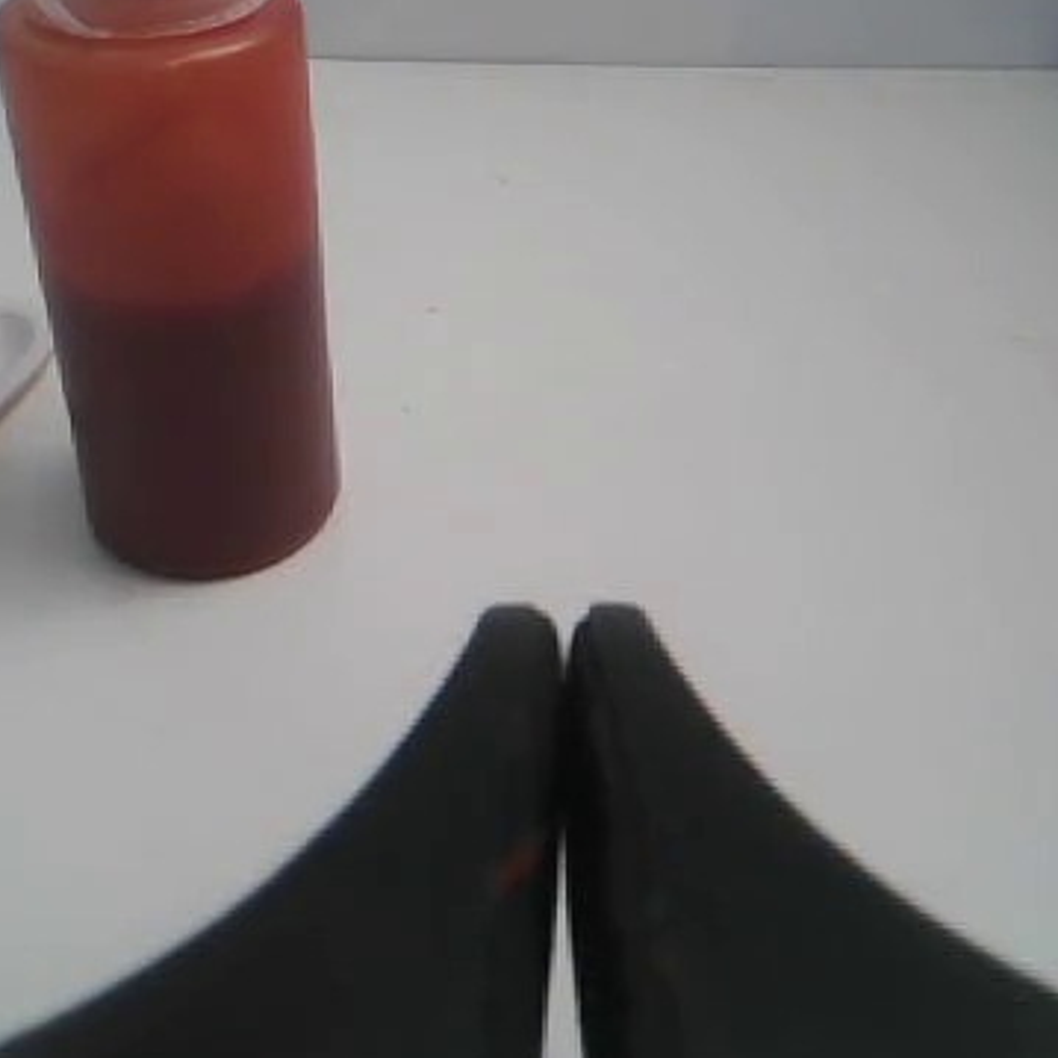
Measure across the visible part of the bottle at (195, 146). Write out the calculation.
Actual size ~ 6.6 cm
Endpoints: (17, 162), (314, 137)
Size in the image = sqrt((314 - 17)**2 + (162 - 137)**2) = 298 px
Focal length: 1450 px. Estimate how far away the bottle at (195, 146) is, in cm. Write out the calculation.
Distance from the camera = focal length * actual size / size in the image = 1450 * 6.6 / 298 = 32.1 cm
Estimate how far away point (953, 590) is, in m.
0.387
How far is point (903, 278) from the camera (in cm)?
52.9
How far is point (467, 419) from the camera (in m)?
0.447
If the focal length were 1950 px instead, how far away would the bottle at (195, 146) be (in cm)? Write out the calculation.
Distance from the camera = focal length * actual size / size in the image = 1950 * 6.6 / 298 = 43.2 cm
